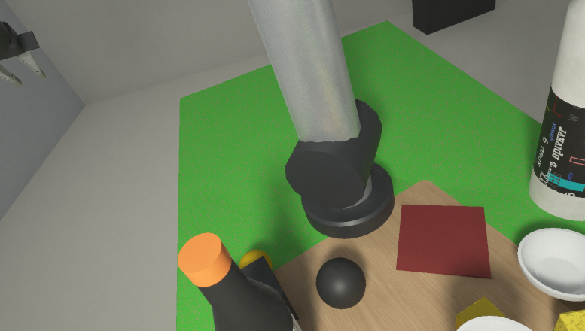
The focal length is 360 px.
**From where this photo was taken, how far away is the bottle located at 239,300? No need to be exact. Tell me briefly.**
Close to 251 millimeters.

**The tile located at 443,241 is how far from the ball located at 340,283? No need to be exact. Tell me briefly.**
About 150 millimeters.

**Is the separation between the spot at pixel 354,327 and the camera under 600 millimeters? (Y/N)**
Y

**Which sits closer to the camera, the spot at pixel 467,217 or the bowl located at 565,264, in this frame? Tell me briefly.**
the bowl located at 565,264

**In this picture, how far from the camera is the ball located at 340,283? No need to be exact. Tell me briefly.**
The depth is 385 millimeters.

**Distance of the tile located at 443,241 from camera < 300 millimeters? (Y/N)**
N

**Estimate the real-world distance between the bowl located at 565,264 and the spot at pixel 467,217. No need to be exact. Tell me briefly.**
roughly 109 millimeters

